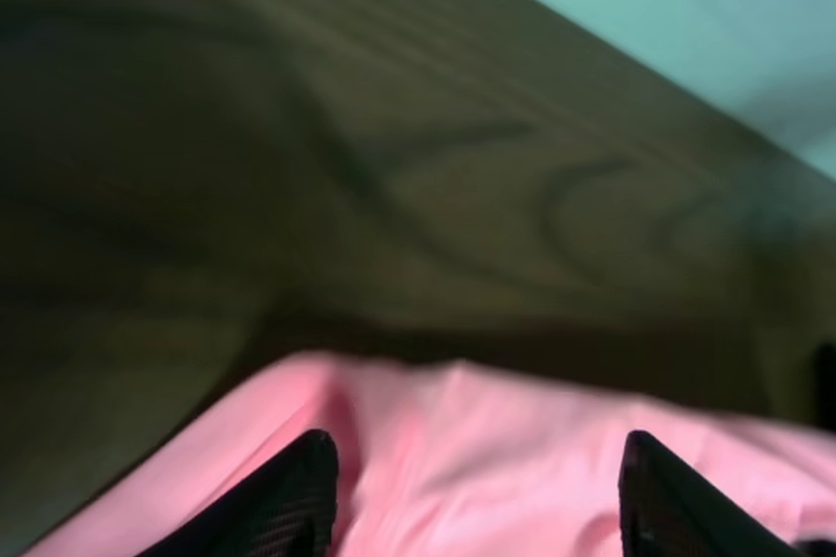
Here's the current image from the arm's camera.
what's the forward distance to the pink cloth located at (x=483, y=448) from the fingertips along the gripper's axis
No need to be exact. Reply in plain English. Measured along the approach axis, the fingertips are short of the pink cloth located at (x=483, y=448) by 69 millimeters.
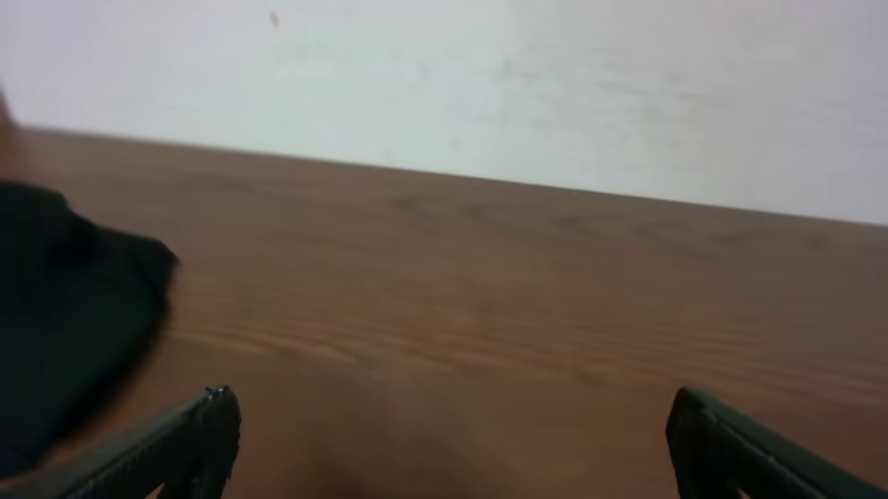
what's the forward distance to the dark garment located at (x=85, y=272) from the fingertips along the gripper's axis
No need to be exact. Reply in plain English. Measured along the approach axis, the fingertips are short of the dark garment located at (x=85, y=272) by 192 millimeters.
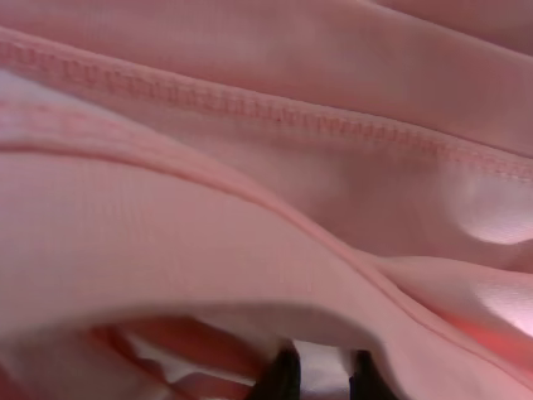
what's the forward distance to the pink cloth located at (x=401, y=178) from the fingertips along the gripper's axis
No need to be exact. Reply in plain English. Measured along the approach axis, the fingertips are short of the pink cloth located at (x=401, y=178) by 11 millimeters.
